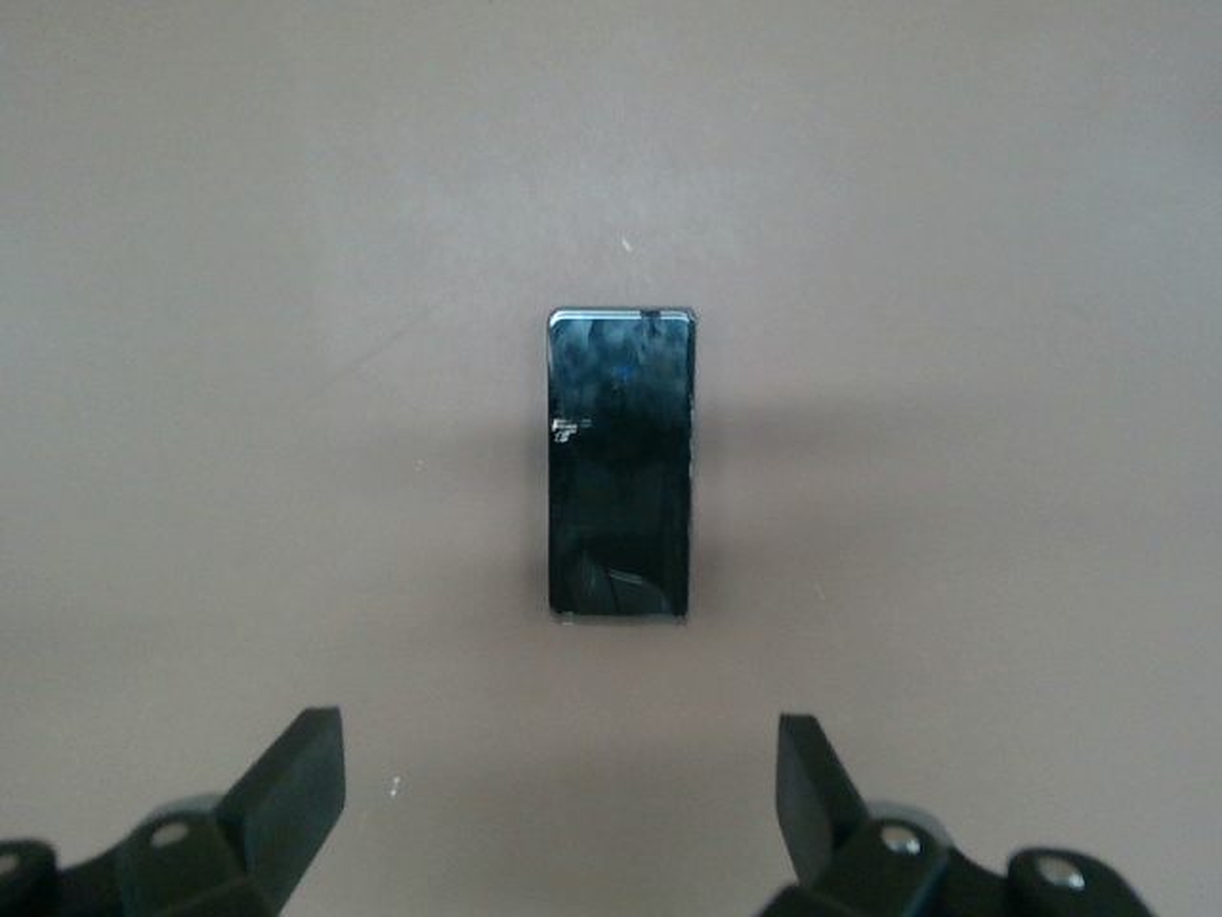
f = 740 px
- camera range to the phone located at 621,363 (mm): 345
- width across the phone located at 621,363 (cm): 6.8
